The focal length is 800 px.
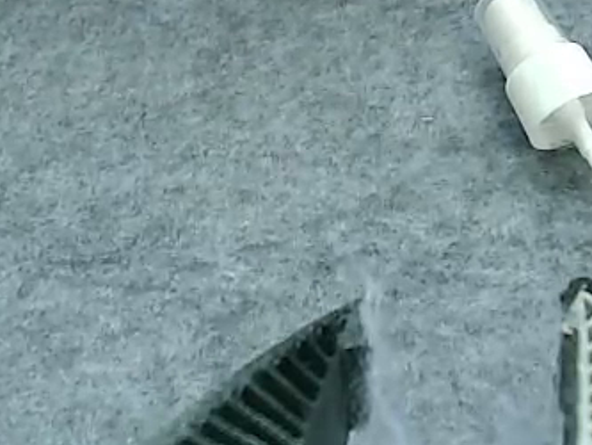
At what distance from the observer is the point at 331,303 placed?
0.200 metres

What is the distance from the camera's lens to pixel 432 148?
8.27 inches

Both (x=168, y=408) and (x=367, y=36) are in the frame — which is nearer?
(x=168, y=408)

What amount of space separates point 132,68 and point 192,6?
0.028m

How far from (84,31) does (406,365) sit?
15.9cm

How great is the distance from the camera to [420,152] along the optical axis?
21.1cm

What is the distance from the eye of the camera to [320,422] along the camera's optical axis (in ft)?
0.371

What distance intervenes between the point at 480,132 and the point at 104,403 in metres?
0.118

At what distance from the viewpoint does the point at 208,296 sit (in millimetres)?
212

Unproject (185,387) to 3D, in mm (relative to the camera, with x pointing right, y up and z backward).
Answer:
(-27, -40, -203)

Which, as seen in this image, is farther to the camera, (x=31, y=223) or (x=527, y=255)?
(x=31, y=223)

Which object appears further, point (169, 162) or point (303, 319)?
point (169, 162)

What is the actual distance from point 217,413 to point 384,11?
0.161 metres

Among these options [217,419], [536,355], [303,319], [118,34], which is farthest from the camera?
[118,34]

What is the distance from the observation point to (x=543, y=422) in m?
0.171

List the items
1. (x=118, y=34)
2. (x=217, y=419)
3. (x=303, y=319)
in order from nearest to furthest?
(x=217, y=419) → (x=303, y=319) → (x=118, y=34)

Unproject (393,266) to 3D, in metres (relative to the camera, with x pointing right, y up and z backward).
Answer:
(0.024, -0.011, -0.199)

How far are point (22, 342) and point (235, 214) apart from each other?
0.065m

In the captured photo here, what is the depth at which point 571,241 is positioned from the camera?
0.614ft

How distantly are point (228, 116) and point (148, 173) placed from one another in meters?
0.028

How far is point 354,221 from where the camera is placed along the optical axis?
0.683 ft

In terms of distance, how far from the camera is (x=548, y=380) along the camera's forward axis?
0.570 ft

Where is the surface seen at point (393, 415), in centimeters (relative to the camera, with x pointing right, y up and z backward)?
(2.2, -4.4, -18.3)
